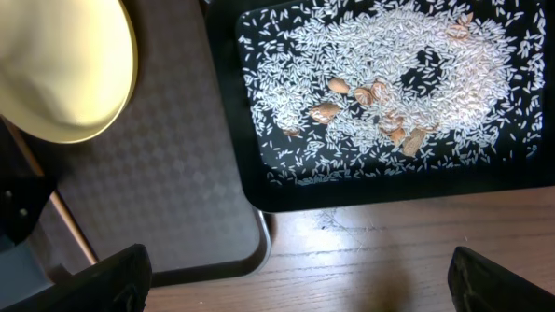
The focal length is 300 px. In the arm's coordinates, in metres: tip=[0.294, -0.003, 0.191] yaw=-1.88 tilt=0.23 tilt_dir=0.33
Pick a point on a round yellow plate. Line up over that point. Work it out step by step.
Round yellow plate: pixel (67, 35)
Spot straight below the gripper: (326, 147)
Gap right in the image ~ -0.256 m
Gap up in the image ~ 0.105 m
Image right, in the arm's axes = (cos(yaw), sin(yaw)) = (cos(-1.88), sin(-1.88)) = (-0.304, -0.953)
Image up, in the arm's axes = (-sin(yaw), cos(yaw)) = (0.953, -0.304)
Move = gap right * image right + gap up * image up = -0.256 * (-0.304, -0.953) + 0.105 * (0.953, -0.304) = (0.178, 0.212) m
New position = tip + move = (0.294, -0.003) + (0.178, 0.212) = (0.472, 0.209) m
Length of the move = sqrt(0.178**2 + 0.212**2) = 0.277 m
Lined up before the move (within 0.02 m)? 0.277 >= 0.02, so no
